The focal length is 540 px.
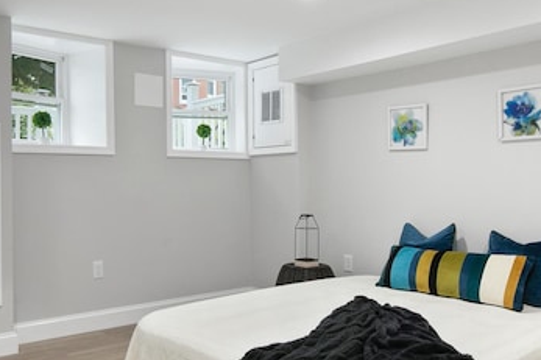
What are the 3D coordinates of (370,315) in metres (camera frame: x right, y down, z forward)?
(0.43, 0.59, 2.38)

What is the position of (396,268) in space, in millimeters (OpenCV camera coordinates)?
(811, 581, 3571)

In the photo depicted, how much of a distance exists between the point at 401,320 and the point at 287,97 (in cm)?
272

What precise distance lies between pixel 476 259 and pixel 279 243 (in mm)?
1965

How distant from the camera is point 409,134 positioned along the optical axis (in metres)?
4.07

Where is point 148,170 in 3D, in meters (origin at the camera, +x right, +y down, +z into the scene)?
(-1.03, -0.08, 4.45)

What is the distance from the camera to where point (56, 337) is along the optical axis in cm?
384

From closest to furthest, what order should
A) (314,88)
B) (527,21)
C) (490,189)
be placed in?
(527,21)
(490,189)
(314,88)

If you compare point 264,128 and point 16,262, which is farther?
point 264,128

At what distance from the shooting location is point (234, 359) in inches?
83.7

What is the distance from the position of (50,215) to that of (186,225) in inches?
48.3

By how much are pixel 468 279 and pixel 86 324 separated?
2.75m

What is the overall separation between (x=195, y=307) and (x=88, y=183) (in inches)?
69.0

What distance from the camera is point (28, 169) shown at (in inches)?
148

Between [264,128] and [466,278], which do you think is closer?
[466,278]

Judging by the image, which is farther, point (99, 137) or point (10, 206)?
point (99, 137)

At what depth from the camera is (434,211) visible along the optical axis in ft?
12.9

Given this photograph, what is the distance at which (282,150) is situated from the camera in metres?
4.77

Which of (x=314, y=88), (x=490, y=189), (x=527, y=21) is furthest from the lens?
(x=314, y=88)

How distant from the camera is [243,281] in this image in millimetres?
5131

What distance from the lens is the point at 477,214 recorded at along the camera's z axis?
3.71 metres

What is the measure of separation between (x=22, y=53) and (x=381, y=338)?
345 cm

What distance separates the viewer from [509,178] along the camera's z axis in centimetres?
356
